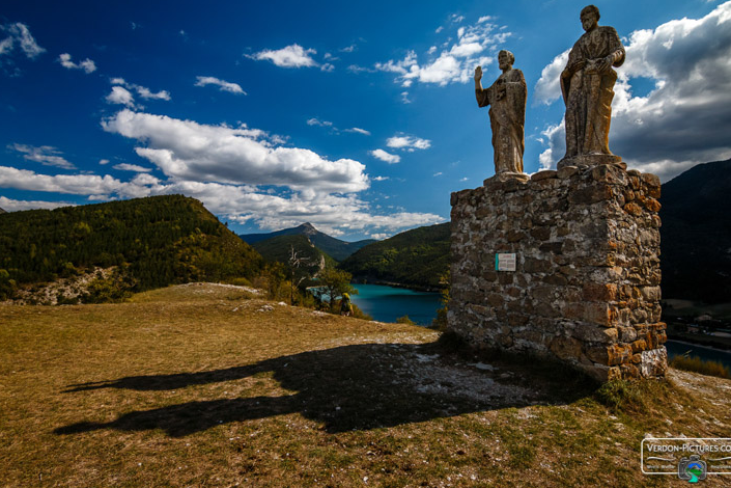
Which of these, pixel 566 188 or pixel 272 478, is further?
pixel 566 188

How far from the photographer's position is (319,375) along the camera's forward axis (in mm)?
5113

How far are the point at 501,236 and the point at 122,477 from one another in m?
5.74

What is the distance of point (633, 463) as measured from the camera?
109 inches

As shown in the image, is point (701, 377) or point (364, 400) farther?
point (701, 377)

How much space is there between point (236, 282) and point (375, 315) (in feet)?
79.2

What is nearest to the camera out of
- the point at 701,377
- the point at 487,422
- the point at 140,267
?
the point at 487,422

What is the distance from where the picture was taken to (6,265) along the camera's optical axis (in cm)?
3761

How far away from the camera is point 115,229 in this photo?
1942 inches

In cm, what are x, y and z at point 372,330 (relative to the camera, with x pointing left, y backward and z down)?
(-23, -945, 256)

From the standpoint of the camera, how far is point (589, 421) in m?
3.52

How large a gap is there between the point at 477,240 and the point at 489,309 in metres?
1.34

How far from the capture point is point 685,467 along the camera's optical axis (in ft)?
9.15

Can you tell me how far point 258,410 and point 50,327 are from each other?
8244 mm

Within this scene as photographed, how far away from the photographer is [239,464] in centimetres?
280

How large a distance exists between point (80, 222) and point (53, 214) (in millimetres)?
11235

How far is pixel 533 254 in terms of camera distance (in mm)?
5159

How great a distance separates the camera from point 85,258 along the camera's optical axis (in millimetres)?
40990

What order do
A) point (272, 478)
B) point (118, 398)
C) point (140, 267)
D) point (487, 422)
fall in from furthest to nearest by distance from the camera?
1. point (140, 267)
2. point (118, 398)
3. point (487, 422)
4. point (272, 478)

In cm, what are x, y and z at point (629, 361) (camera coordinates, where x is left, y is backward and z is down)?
(-371, -438, 165)

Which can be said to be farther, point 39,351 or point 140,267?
point 140,267

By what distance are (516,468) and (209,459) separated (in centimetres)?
267

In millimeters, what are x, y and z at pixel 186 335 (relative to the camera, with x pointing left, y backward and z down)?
(4732, -8622, 2427)
